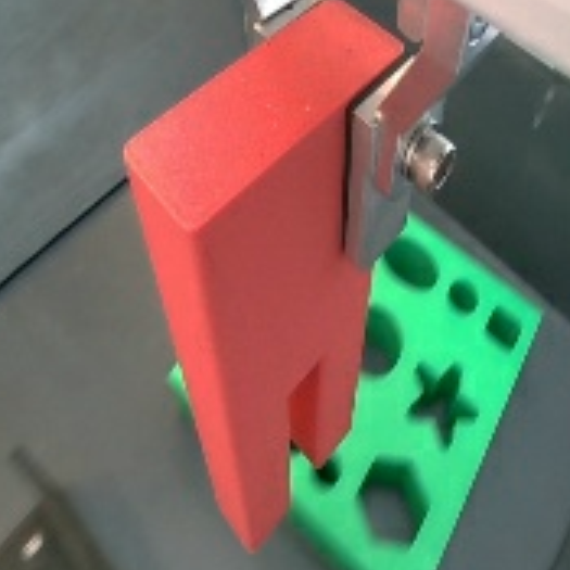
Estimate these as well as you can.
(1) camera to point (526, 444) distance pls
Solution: 43.9 cm
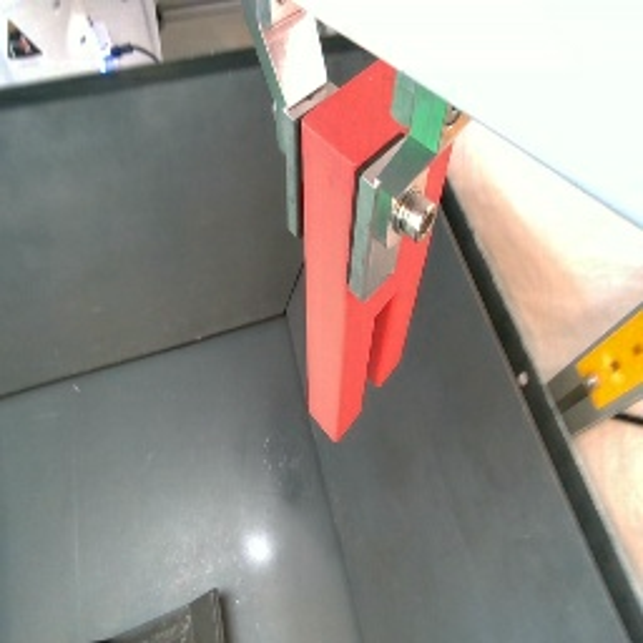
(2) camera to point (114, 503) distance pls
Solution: 39.8 cm
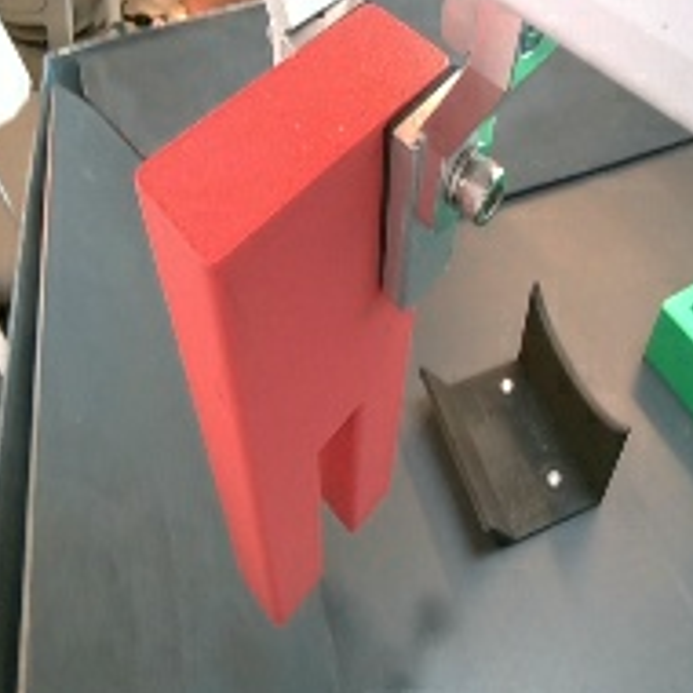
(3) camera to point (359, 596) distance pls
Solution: 42.0 cm
